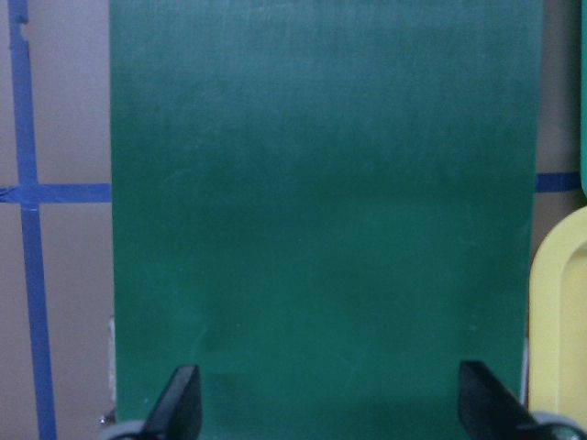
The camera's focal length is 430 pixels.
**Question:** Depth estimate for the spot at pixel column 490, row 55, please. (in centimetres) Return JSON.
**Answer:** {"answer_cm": 14.8}

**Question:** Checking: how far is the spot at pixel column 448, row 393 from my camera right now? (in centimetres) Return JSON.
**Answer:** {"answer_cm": 15.7}

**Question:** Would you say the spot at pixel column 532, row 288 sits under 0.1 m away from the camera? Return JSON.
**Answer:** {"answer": false}

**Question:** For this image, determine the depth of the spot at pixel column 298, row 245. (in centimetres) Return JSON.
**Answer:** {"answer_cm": 15.4}

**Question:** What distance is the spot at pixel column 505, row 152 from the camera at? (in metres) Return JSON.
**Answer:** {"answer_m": 0.150}

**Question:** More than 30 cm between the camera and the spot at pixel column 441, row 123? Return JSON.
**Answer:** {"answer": false}

